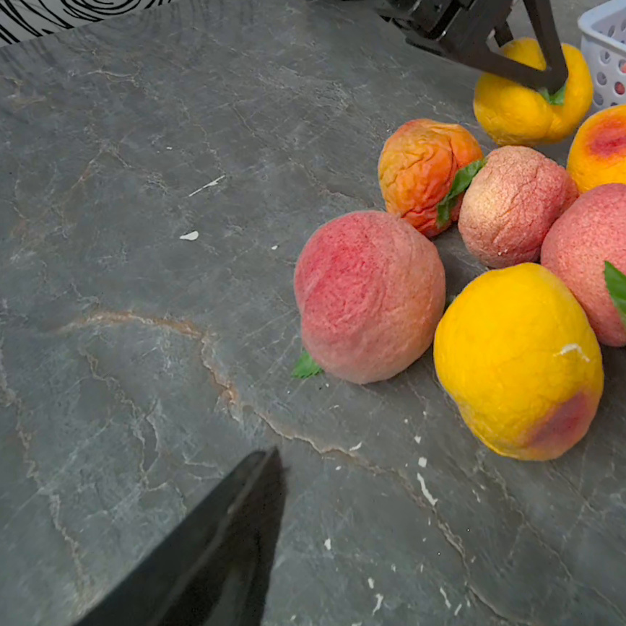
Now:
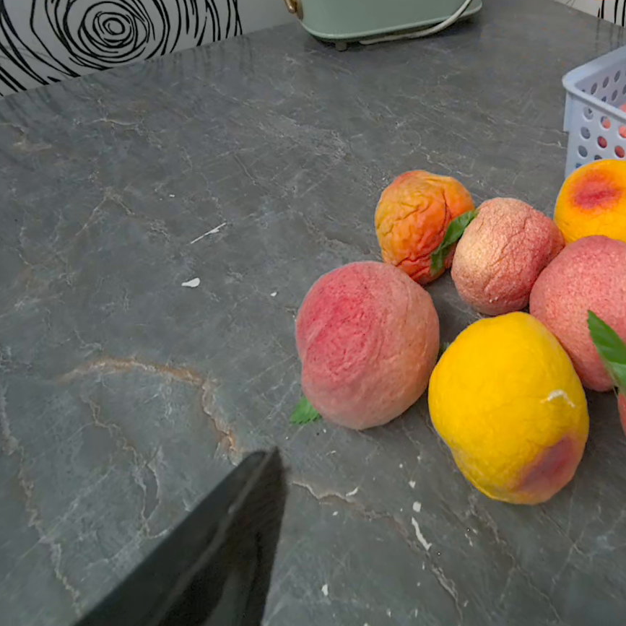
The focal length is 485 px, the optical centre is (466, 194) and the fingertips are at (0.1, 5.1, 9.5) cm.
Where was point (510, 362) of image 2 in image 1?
[520, 314]
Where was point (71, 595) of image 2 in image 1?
[70, 546]
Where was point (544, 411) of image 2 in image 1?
[557, 366]
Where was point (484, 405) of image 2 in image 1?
[493, 359]
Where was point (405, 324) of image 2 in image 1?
[408, 275]
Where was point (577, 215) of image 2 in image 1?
[592, 164]
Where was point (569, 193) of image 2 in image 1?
[584, 141]
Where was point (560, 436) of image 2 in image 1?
[573, 392]
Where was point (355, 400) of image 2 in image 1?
[357, 353]
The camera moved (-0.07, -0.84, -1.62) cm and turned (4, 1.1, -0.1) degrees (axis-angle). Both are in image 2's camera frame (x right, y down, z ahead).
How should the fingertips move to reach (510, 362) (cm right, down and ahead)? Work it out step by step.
Same point in image 1: (520, 314)
Lens distortion: small, but non-square pixels can throw off triangulation
Depth ≈ 19.5 cm
Right of the camera ≈ 1.8 cm
Down from the camera ≈ 6.3 cm
From the fingertips = (right, down, depth) − fingertips = (1.8, 6.3, 19.5) − (0.1, 5.1, 9.5) = (1.7, 1.2, 10.0) cm
Would closing now pinch that exact spot? no
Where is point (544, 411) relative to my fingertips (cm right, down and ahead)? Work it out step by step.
Same point in image 1: (557, 366)
Lens distortion: small
Without the rotation = (557, 366) rotated by (-4, -1.1, 0.1) degrees = (549, 405)
Disparity in y = 405 − 411 = -6 px, too small to triangulate
Depth ≈ 18.9 cm
Right of the camera ≈ 3.1 cm
Down from the camera ≈ 7.9 cm
From the fingertips = (right, down, depth) − fingertips = (3.1, 7.9, 18.9) − (0.1, 5.1, 9.5) = (3.0, 2.8, 9.4) cm
Would closing now pinch that exact spot? no
